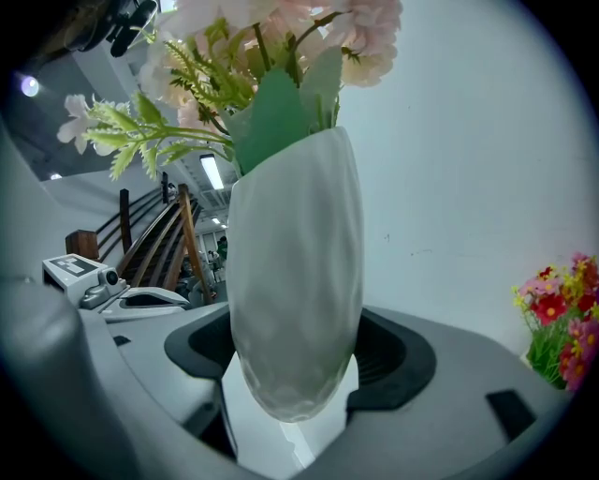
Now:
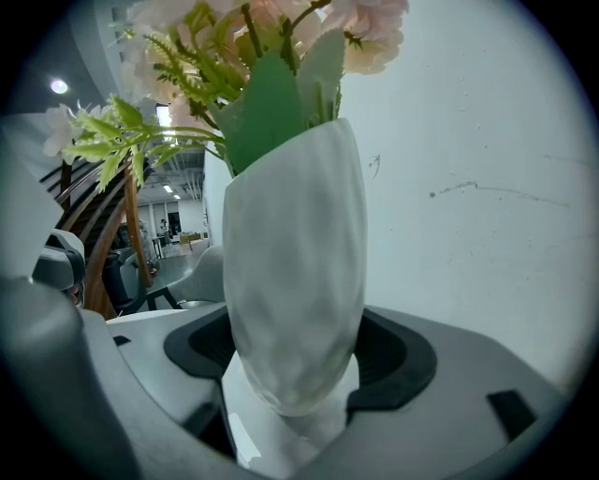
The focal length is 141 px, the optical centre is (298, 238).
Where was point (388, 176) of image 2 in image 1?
[394, 245]
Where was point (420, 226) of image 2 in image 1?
[410, 268]
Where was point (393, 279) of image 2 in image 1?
[402, 292]
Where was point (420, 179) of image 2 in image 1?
[408, 248]
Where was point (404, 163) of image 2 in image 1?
[401, 240]
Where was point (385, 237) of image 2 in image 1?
[396, 273]
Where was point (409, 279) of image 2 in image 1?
[409, 292]
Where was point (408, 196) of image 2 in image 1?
[403, 255]
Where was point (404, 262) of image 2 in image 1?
[405, 284]
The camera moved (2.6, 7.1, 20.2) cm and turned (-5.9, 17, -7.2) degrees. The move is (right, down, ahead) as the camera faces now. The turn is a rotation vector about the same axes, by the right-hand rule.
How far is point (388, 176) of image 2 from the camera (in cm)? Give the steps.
Match in image 1: (394, 245)
Lens distortion: too large to triangulate
Depth ~ 12.6 cm
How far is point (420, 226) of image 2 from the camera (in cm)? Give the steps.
Match in image 1: (410, 268)
Lens distortion: too large to triangulate
Depth ~ 11.0 cm
